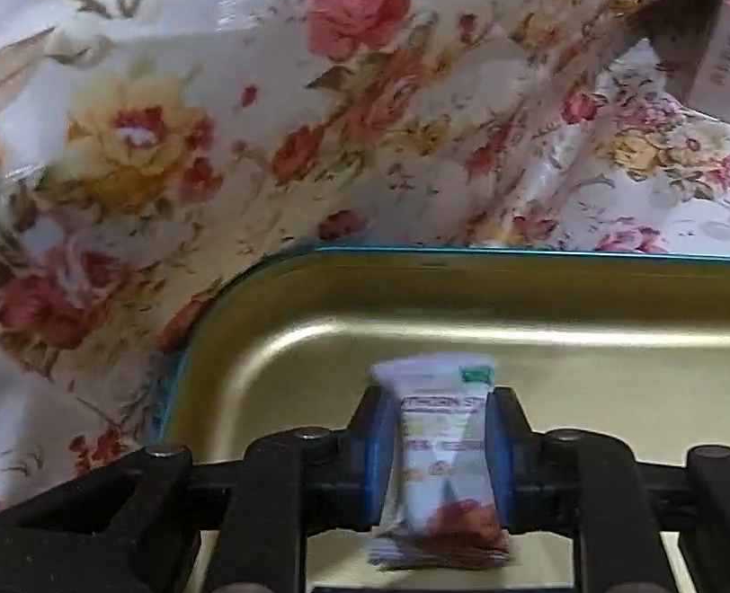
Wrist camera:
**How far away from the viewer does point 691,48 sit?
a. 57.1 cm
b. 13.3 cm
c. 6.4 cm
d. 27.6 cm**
d.

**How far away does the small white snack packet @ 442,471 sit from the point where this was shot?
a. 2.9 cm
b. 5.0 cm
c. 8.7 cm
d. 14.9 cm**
d.

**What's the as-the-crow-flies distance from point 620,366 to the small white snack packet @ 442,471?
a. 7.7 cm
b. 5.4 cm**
a.

